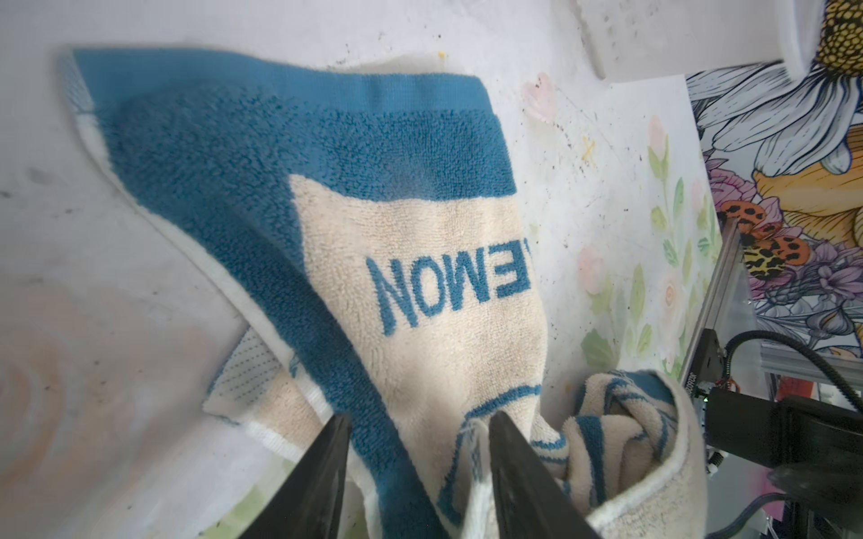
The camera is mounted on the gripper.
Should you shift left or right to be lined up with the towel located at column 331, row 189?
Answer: left
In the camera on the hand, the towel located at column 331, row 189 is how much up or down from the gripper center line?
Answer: up 6.0 cm
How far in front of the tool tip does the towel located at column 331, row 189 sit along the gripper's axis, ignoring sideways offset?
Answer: around 4.7 cm
